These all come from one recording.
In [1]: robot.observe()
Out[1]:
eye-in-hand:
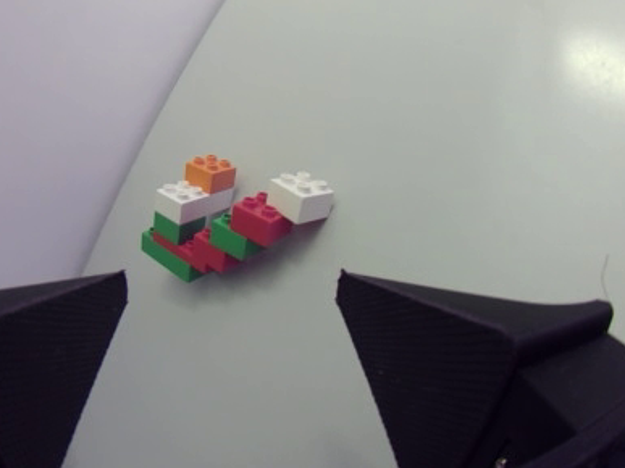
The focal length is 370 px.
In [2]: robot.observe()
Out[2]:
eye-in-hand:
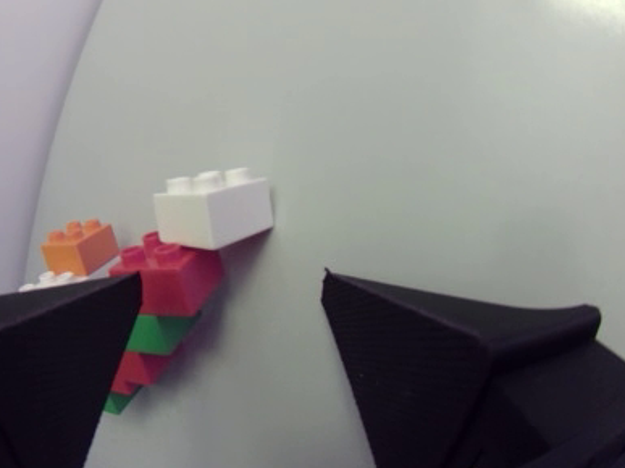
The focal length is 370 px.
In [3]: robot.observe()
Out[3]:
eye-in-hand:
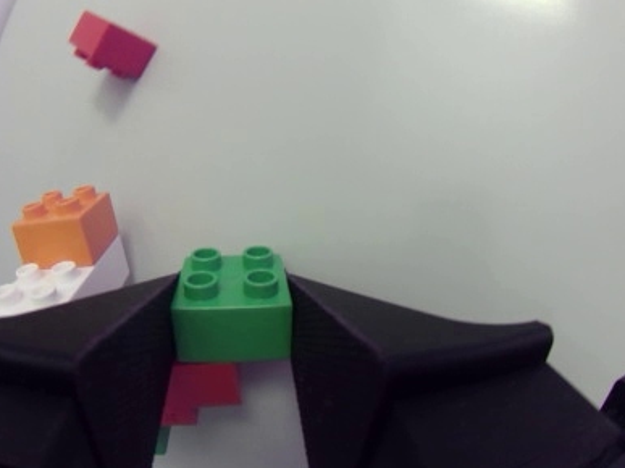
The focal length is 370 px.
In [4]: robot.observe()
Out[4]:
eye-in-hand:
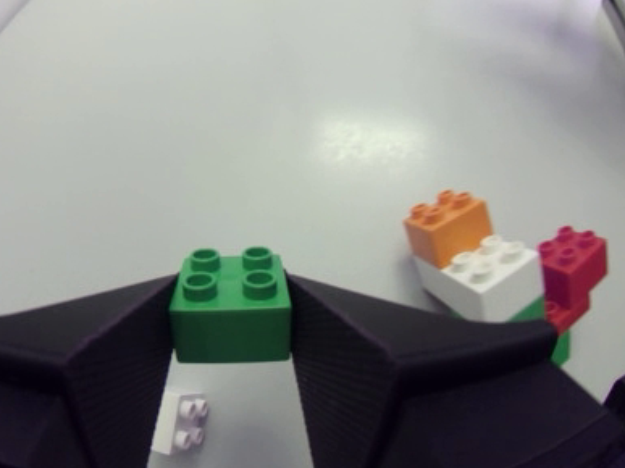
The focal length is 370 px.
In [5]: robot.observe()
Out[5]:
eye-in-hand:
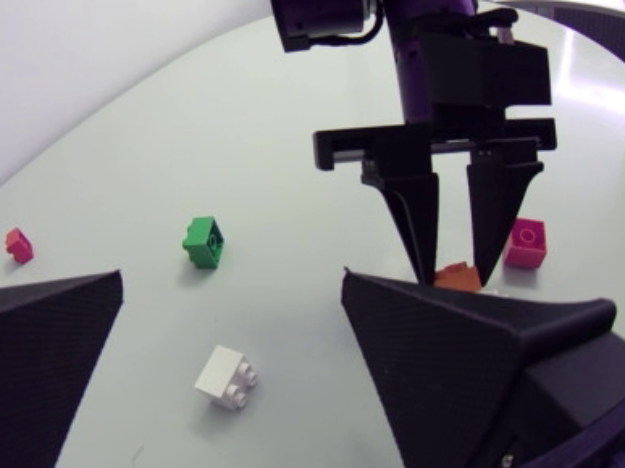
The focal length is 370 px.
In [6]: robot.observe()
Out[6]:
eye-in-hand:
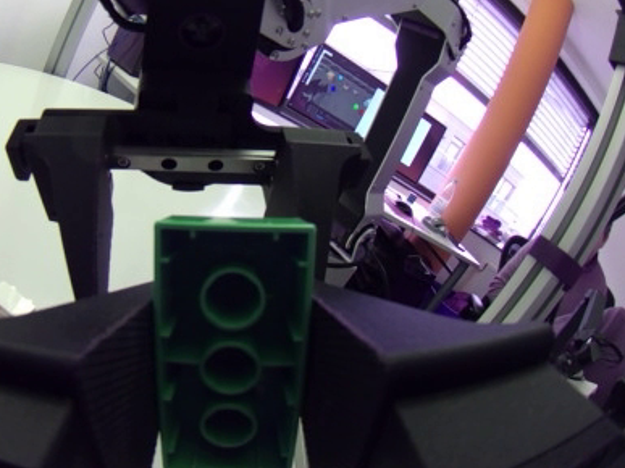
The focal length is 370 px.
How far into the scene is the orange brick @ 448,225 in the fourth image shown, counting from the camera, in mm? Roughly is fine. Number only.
150

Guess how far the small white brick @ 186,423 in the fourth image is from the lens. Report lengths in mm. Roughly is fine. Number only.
154

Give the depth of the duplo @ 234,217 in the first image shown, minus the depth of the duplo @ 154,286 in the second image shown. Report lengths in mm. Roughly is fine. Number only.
122

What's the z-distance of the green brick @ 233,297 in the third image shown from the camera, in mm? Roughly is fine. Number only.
99

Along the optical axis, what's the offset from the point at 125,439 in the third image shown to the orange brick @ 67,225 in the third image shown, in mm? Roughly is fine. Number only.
48

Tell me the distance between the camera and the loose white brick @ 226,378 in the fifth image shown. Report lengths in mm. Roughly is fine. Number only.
201

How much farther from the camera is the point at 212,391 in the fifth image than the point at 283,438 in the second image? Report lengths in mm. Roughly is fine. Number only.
68

